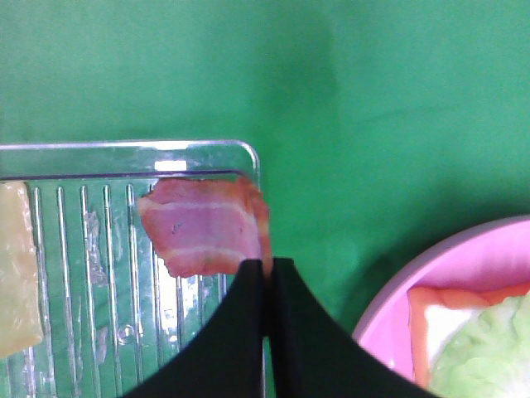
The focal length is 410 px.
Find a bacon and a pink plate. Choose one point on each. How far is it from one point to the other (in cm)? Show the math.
Bacon: at (204, 225), depth ≈ 19.8 cm
Pink plate: at (486, 257), depth ≈ 21.1 cm
Difference in the image plane ≈ 14.4 cm
Depth difference = 21.1 - 19.8 = 1.3 cm
Distance = √(difference in the image plane² + depth difference²) = √(14.4² + 1.3²) = 14.5 cm
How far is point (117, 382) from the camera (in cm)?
21.3
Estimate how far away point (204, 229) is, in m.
0.198
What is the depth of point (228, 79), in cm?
20.1
